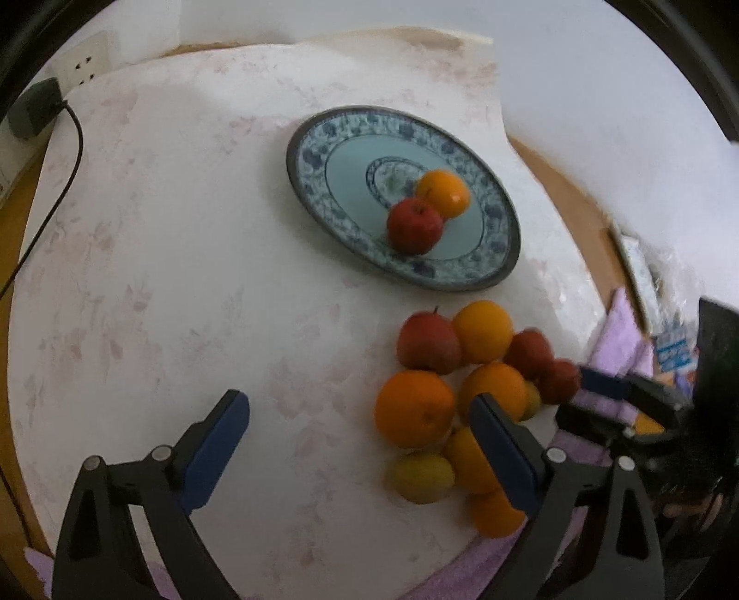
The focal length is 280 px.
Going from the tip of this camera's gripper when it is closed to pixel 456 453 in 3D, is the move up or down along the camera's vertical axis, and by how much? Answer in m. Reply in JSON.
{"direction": "down", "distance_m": 0.031}

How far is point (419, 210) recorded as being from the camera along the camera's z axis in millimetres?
142

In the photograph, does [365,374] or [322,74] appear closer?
[365,374]

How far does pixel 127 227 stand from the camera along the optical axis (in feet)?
0.404

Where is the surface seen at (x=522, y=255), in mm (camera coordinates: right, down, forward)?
(142, -52, 212)

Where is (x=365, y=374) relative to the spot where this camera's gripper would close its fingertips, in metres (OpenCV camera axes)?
(0.004, -0.006, 0.006)

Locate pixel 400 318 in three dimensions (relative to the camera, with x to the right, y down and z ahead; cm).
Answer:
(2.3, 0.2, 15.4)

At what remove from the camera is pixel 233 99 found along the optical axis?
18.2 cm

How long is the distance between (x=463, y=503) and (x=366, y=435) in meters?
0.074

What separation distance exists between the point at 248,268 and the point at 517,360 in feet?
0.514

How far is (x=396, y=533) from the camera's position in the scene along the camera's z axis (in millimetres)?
111

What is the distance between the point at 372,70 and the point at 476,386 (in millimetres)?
377

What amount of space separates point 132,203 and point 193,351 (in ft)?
0.368

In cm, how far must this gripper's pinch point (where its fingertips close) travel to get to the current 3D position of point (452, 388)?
5.6

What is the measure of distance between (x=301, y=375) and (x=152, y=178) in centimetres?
16.4

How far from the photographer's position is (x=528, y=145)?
1.057ft

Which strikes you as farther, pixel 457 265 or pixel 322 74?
pixel 322 74

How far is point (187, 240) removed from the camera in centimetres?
13.3

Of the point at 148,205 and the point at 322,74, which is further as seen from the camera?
the point at 322,74

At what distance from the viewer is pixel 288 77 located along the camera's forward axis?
0.214 metres

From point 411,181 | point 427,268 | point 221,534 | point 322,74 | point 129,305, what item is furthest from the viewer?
point 322,74

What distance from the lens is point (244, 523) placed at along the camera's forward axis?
0.312 feet

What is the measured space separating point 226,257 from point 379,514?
15.3 centimetres

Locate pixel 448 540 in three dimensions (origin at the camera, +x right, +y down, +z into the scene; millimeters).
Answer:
(51, 126, 116)

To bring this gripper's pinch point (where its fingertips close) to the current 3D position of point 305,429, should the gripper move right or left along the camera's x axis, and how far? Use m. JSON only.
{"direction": "left", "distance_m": 0.023}

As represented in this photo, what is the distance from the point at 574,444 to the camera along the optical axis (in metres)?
0.150

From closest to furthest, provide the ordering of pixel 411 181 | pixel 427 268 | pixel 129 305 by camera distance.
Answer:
pixel 129 305
pixel 427 268
pixel 411 181
